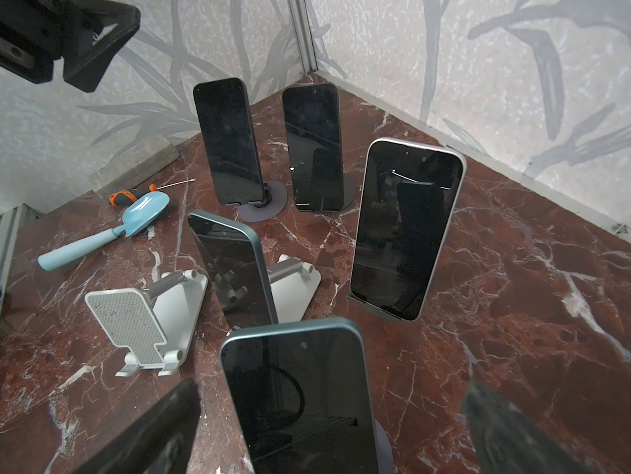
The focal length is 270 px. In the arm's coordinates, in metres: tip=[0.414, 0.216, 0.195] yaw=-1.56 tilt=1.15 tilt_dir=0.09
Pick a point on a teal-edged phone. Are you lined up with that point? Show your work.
Teal-edged phone: at (299, 394)
Going straight down, the gripper lands at: (343, 414)
Gap right in the picture ≈ -0.021 m
Gap up in the picture ≈ 0.007 m
Picture right, in the arm's axes = (cos(yaw), sin(yaw)) = (cos(-1.56), sin(-1.56)) = (0.011, -1.000)
Picture up, in the arm's axes = (-sin(yaw), cos(yaw)) = (1.000, 0.011)
Move = gap right * picture right + gap up * picture up = -0.021 * (0.011, -1.000) + 0.007 * (1.000, 0.011) = (0.007, 0.021) m
New position = tip + move = (0.414, 0.216) + (0.007, 0.021) = (0.421, 0.237) m
Distance to move = sqrt(0.007^2 + 0.021^2) = 0.022 m
Lined up (within 0.02 m)? 0.022 >= 0.02, so no
